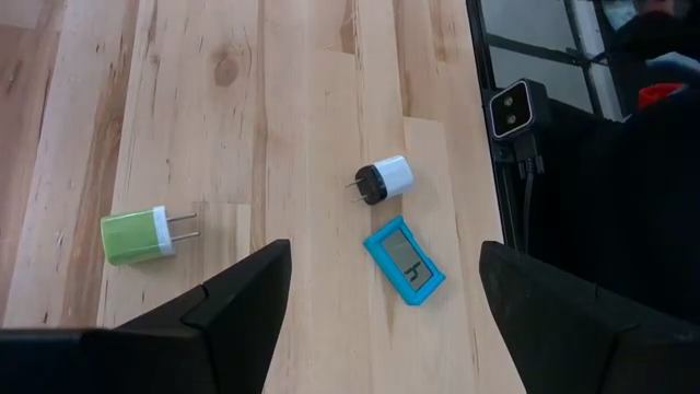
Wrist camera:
To fit around the white charger, the fingers should spread 2.8 cm.
The width of the blue digital clock is 3.6 cm.
The white charger has a depth from the camera of 26.8 cm.
Judging by eye, the blue digital clock is 27.6 cm from the camera.
